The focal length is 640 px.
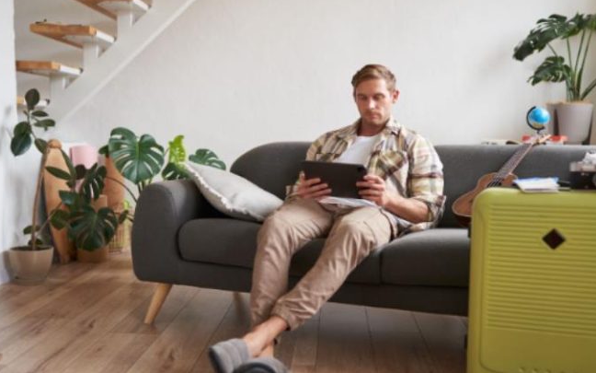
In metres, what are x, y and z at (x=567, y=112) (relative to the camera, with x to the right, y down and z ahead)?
(1.61, -0.44, 3.83)

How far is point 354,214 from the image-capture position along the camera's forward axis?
222 cm

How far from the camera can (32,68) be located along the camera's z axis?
3.95 metres

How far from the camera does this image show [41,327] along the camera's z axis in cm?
252

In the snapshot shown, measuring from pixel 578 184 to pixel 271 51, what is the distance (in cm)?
309

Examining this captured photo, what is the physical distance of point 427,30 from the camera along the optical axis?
14.4ft

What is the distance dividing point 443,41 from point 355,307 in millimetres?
2249

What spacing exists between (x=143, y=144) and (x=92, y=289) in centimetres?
84

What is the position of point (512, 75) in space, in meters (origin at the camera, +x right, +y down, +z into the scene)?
(1.46, -0.76, 4.35)

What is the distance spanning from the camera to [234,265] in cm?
240

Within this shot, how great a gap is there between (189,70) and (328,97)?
1.00 m

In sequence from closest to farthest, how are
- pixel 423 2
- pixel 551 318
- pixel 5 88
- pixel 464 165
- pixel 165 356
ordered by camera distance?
pixel 551 318 < pixel 165 356 < pixel 464 165 < pixel 5 88 < pixel 423 2

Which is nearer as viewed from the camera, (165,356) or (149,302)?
(165,356)

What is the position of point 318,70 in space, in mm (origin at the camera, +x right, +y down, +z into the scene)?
(144, -804, 4478)

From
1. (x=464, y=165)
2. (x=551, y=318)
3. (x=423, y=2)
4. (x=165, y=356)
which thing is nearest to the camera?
(x=551, y=318)

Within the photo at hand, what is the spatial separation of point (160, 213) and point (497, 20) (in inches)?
114

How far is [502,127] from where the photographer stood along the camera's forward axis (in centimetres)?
439

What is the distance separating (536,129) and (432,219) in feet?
2.39

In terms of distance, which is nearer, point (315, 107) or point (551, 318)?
point (551, 318)

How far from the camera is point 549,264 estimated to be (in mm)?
1695

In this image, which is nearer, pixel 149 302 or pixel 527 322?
pixel 527 322

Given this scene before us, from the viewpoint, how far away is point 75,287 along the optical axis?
10.6ft

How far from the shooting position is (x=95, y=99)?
4646mm
